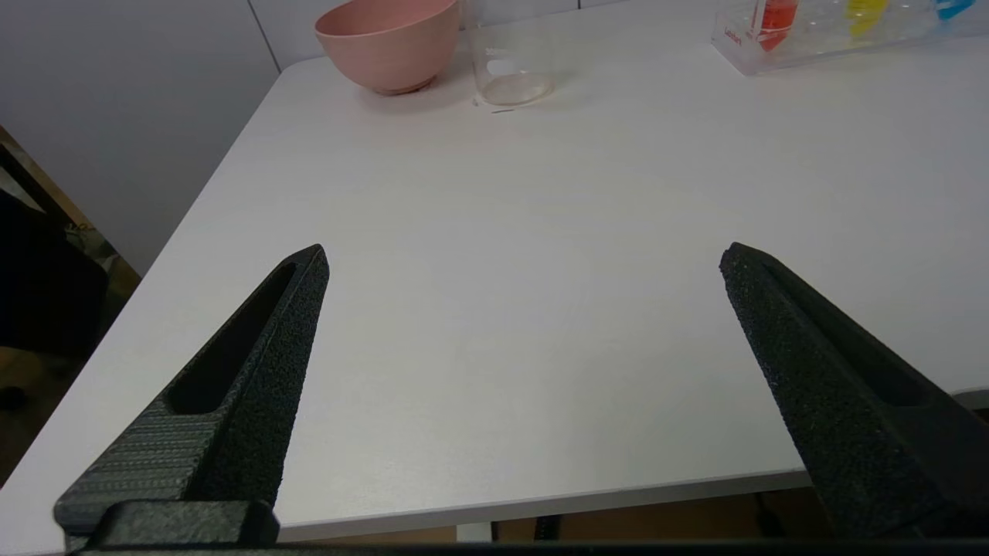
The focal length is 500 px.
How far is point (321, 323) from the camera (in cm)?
30.5
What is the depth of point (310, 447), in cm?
24.8
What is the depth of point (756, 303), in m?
0.10
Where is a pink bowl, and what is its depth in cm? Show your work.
Pixel: (386, 37)
Opposite edges: (323, 47), (455, 47)
Apparent size = 455 - 323 = 132 px
Real size ≈ 12.7 cm
Depth = focal length * real size / apparent size = 500 * 12.7 / 132 = 48.1 cm
